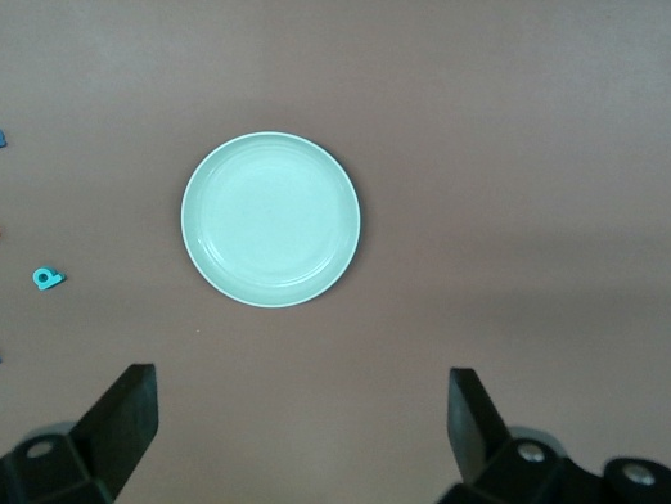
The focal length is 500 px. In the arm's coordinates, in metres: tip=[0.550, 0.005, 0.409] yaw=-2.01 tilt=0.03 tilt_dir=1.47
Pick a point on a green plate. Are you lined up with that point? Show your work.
Green plate: at (270, 219)
Where the gripper would land: (337, 205)
Error right in the picture ≈ -0.076 m
Error up in the picture ≈ -0.016 m
Picture right, in the arm's axes = (cos(yaw), sin(yaw)) = (cos(-2.01), sin(-2.01)) = (-0.425, -0.905)
Picture up, in the arm's axes = (-sin(yaw), cos(yaw)) = (0.905, -0.425)
Move = error right * picture right + error up * picture up = -0.076 * (-0.425, -0.905) + (-0.016) * (0.905, -0.425) = (0.018, 0.076) m
Goal = tip + move = (0.550, 0.005) + (0.018, 0.076) = (0.568, 0.081) m
Length of the move = sqrt(0.018^2 + 0.076^2) = 0.078 m
Lined up (within 0.02 m)? 0.078 >= 0.02, so no
